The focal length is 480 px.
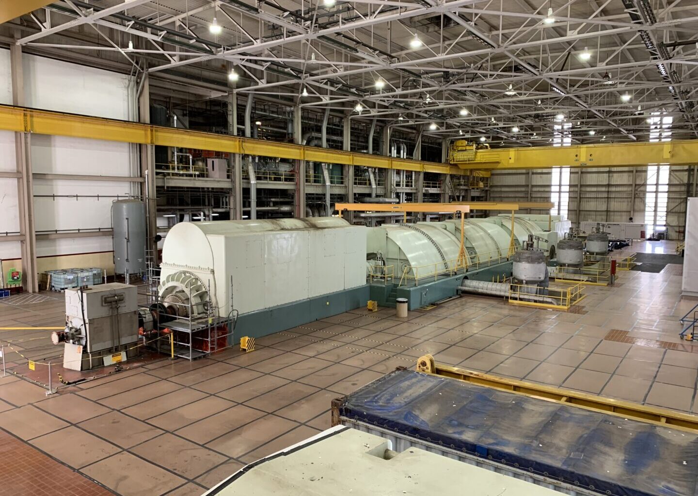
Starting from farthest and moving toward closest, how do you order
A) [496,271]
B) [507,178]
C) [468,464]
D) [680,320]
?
[507,178] → [496,271] → [680,320] → [468,464]

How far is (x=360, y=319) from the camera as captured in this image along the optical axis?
15.3 m

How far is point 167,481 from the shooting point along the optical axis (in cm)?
643

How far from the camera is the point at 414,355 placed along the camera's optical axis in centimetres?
1184

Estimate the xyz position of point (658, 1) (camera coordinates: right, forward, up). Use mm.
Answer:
(9238, 14250, 7369)

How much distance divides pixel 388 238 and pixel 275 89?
45.3 ft

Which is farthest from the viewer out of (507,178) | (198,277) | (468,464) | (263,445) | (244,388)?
(507,178)

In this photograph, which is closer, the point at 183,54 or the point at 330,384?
the point at 330,384

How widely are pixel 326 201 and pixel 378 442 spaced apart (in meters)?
27.3

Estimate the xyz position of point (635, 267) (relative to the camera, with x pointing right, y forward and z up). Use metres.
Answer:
(16.76, 27.86, -1.15)

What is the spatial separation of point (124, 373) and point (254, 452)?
15.7 feet

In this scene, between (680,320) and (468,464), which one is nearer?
(468,464)

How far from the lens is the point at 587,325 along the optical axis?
15.2 metres

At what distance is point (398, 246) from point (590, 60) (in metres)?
15.0

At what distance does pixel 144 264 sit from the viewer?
2122 centimetres

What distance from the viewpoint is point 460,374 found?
719 centimetres

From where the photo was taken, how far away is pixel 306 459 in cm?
294

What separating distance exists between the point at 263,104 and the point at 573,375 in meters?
24.0

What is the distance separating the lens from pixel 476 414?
4.78 meters

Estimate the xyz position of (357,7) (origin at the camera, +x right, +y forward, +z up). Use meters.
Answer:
(0.32, 17.02, 8.59)

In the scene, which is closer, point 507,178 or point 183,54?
point 183,54

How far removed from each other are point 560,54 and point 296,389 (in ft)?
61.6

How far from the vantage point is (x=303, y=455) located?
3000 millimetres
